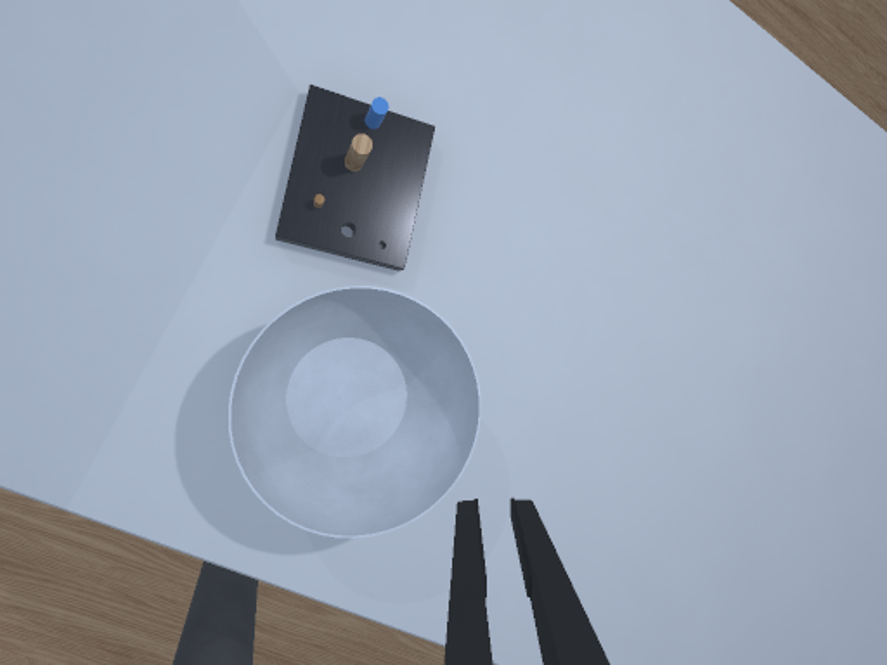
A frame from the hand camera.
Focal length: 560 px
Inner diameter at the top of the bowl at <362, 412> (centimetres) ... 14.3
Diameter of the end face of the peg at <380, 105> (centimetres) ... 1.1
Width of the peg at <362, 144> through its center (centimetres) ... 1.2
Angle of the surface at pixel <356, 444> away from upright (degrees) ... 90
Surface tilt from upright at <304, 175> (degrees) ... 90
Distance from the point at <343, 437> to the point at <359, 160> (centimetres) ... 18.5
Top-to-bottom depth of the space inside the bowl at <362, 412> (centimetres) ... 6.7
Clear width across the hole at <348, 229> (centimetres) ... 1.0
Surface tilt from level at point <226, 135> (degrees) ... 0
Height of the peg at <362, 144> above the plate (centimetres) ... 4.0
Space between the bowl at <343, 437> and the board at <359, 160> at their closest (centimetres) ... 3.8
